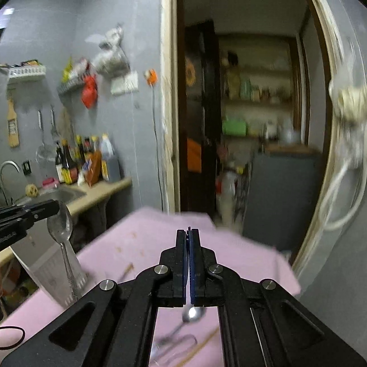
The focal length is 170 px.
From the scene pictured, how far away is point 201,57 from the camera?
4.059 ft

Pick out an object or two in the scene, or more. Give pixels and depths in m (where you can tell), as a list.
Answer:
- spoon (60, 222): 0.186 m
- chopstick (202, 344)

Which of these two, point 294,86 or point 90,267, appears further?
point 294,86

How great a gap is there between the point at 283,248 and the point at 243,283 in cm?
125.6

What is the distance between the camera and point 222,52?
1523mm

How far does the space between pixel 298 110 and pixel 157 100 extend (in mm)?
1445

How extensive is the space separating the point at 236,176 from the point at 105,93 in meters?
1.361

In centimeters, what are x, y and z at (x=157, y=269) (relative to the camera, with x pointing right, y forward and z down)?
(-1.3, 7.5, 4.0)

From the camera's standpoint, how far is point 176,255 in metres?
0.089

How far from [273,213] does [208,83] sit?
45.60 inches

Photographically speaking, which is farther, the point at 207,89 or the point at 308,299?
the point at 207,89

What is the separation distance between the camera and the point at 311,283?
0.616 m

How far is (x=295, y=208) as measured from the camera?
3.025 ft

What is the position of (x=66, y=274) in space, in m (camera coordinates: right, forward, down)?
(-0.236, 0.256, 0.180)

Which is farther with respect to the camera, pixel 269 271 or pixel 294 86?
pixel 294 86

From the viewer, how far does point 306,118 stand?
125.3cm

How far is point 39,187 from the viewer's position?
0.815 meters

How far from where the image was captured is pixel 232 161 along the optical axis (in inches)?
75.32
